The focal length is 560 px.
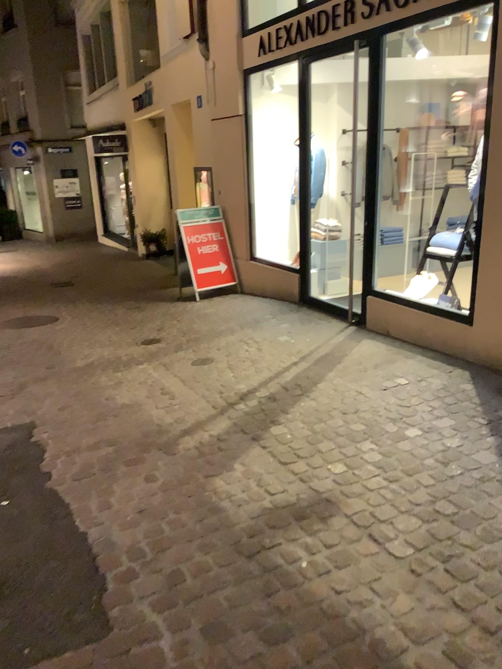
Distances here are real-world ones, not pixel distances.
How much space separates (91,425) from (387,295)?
2.81 m

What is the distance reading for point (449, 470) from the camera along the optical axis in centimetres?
267

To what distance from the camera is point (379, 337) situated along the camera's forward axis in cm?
486

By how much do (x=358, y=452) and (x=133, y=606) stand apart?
1.43 metres

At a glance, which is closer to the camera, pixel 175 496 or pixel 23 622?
pixel 23 622

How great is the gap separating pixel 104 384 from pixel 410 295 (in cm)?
264

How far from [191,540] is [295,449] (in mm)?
907

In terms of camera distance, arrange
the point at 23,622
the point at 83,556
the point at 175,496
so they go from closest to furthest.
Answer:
the point at 23,622
the point at 83,556
the point at 175,496

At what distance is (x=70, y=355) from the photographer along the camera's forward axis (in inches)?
196

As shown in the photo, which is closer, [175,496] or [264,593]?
[264,593]

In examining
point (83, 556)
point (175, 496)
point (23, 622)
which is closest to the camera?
point (23, 622)

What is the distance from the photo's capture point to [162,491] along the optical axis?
8.68 feet

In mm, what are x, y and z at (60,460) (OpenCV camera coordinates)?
(-1027, 719, 3008)

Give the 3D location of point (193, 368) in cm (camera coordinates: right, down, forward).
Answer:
(-45, 33, 441)

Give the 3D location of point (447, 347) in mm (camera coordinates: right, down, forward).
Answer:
(1529, 158, 4312)

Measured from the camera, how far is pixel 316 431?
3188 mm

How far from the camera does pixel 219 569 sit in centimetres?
207

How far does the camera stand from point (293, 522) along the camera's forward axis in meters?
2.34

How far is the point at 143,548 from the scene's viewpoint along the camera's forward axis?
2.21 metres

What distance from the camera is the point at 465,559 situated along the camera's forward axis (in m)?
2.04

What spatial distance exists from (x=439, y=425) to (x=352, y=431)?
19.3 inches

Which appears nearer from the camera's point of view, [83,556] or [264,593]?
[264,593]

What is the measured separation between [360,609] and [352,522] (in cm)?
49
